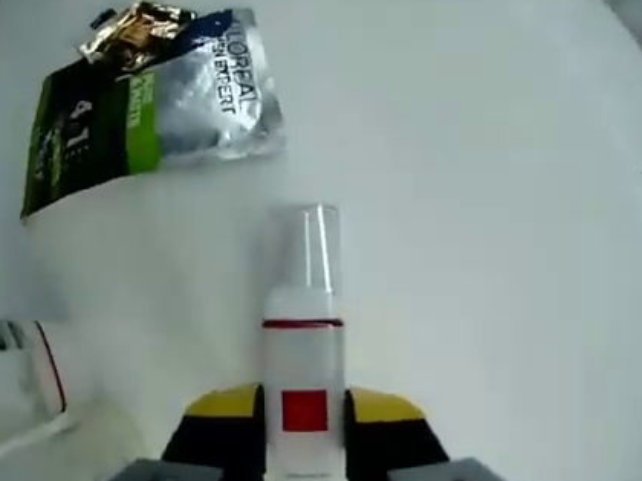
Would the big white table near x=497, y=141 be farther from the viewpoint than the small white bottle near x=304, y=385? Return a boolean. -> True
Estimate the camera's range to the surface at x=465, y=408. Measure in cm. Roughly is fine. -> 13
Which of the surface at x=127, y=191 and the surface at x=280, y=43 is at the front, depth-wise? -> surface at x=127, y=191
